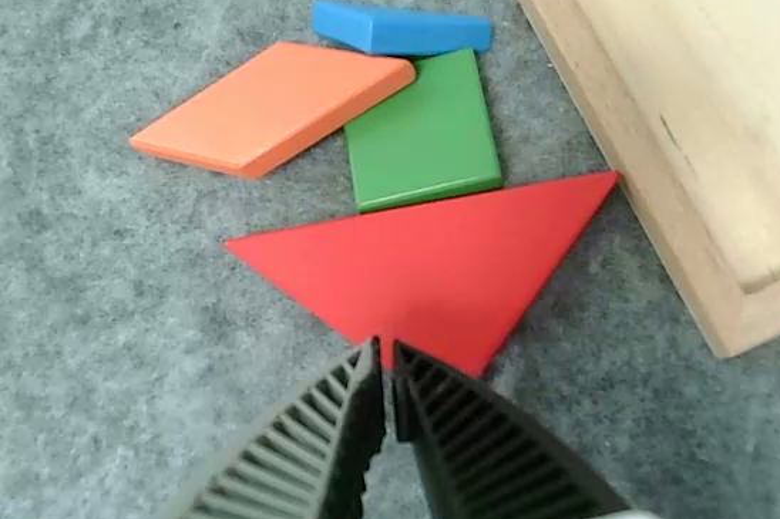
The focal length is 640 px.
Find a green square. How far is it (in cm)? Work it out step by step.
Location: (422, 148)
Endpoints: (347, 145), (487, 117)
Span in the image = √((487 − 347)² + (145 − 117)²) = 143 px
True span ≈ 3.6 cm
Distance = focal length × true span / span in the image = 640 × 3.6 / 143 = 16.1 cm
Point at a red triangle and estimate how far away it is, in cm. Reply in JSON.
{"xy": [437, 276], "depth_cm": 14.8}
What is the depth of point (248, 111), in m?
0.164
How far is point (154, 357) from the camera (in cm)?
16.1
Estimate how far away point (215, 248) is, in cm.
16.7
